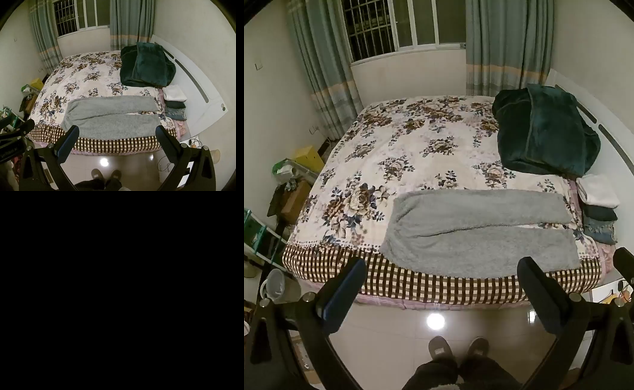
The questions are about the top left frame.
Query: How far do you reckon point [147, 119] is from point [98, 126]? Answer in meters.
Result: I'd say 0.436 m.
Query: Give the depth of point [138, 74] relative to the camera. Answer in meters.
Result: It's about 0.943 m away.
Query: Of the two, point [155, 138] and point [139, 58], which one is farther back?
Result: That's point [139, 58].
